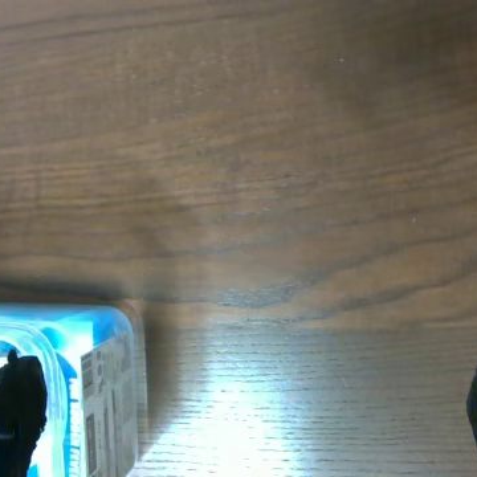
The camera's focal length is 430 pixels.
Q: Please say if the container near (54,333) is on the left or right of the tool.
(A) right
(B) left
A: B
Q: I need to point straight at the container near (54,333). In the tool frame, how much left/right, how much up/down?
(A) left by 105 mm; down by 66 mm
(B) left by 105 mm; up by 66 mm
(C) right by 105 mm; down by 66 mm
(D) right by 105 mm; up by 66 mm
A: A
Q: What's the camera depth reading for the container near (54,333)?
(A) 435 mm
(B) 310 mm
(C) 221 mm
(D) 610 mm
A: C
